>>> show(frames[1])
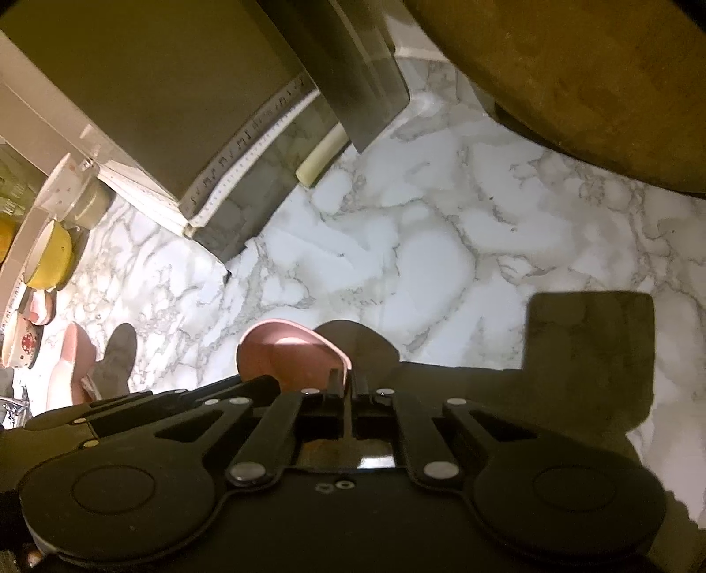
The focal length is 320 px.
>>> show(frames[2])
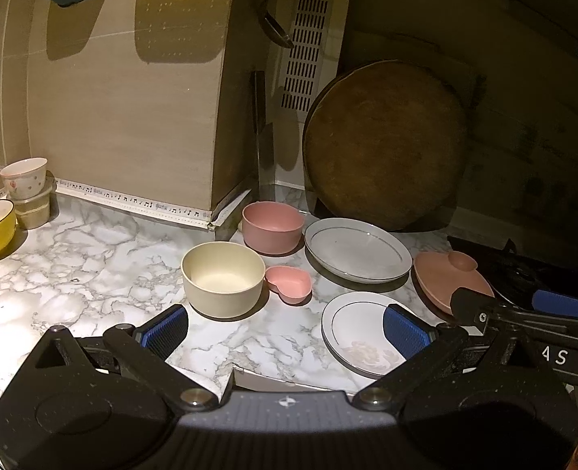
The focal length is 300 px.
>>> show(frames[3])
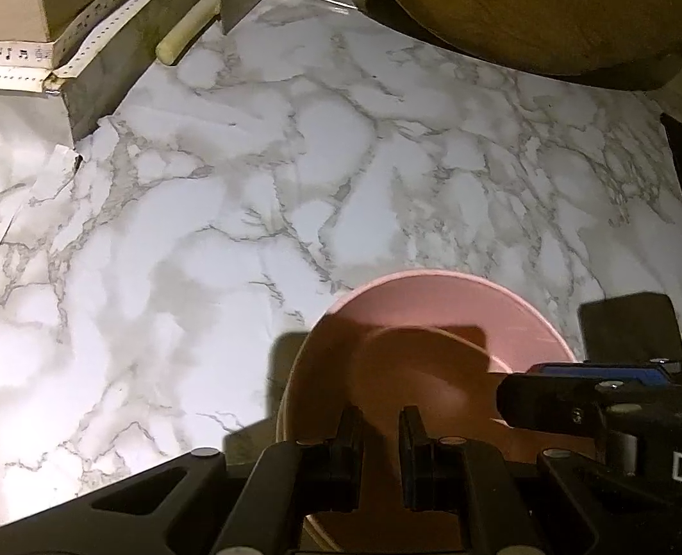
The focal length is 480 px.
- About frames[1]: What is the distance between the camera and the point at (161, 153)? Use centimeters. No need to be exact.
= 19
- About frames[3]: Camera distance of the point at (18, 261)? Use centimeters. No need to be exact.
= 23
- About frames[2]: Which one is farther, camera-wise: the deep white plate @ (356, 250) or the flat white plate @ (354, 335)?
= deep white plate
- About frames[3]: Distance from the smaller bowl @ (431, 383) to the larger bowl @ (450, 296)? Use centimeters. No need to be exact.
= 4
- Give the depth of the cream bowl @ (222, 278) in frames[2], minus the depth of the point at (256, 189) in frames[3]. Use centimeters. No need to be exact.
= 17
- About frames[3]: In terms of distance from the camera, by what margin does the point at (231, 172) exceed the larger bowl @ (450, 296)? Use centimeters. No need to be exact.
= 11
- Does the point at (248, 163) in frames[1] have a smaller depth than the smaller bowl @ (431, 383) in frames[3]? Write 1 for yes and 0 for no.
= 0
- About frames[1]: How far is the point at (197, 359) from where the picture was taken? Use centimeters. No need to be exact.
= 26
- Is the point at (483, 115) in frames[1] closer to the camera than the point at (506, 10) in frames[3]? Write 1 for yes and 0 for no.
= 1
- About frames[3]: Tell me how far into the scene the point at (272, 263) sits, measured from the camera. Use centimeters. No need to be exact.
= 26
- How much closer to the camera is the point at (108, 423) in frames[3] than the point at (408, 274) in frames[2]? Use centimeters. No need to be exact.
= 34
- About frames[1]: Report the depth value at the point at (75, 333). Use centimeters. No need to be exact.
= 24
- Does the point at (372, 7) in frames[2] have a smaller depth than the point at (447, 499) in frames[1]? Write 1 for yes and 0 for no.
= 0
